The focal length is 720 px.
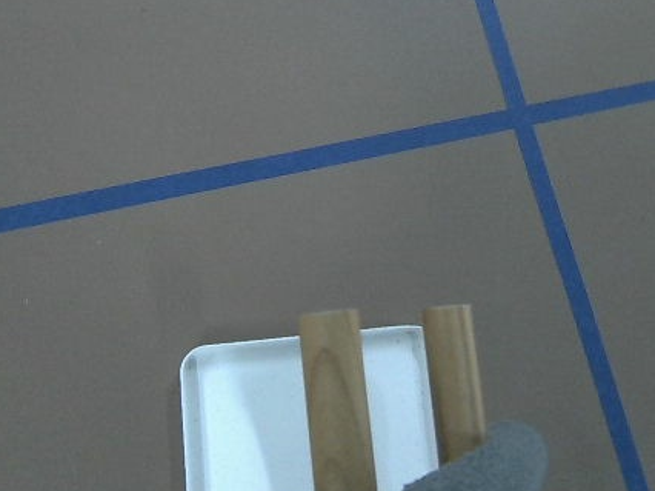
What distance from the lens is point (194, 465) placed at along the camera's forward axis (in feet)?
0.943

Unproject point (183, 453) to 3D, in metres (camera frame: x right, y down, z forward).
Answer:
(-0.057, 0.083, 0.289)

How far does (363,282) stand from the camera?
0.316m

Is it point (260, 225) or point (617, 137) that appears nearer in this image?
point (260, 225)

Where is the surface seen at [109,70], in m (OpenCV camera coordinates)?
(-0.095, -0.077, 0.311)

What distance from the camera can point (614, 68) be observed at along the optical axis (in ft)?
1.179

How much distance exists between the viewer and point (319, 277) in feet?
1.024

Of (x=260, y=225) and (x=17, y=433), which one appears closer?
(x=17, y=433)

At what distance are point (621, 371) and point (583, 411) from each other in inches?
1.07

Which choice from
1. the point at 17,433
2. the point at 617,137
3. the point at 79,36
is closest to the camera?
the point at 17,433

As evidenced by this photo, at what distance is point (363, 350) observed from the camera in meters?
0.308

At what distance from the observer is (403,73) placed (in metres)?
0.337

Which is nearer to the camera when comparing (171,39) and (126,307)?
(126,307)

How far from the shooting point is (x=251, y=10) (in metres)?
0.328

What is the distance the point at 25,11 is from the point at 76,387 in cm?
16.3

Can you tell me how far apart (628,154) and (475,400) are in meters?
0.208

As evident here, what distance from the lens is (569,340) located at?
0.329 metres

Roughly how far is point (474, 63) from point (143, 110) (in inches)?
6.23

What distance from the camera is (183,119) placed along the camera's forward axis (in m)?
0.313

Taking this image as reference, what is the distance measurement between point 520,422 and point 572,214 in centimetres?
10.0

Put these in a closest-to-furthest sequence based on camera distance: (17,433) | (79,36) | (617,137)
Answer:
(17,433) < (79,36) < (617,137)

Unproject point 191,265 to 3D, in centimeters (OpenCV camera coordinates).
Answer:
(-5.7, 0.8, 30.3)

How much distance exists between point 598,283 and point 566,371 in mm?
45
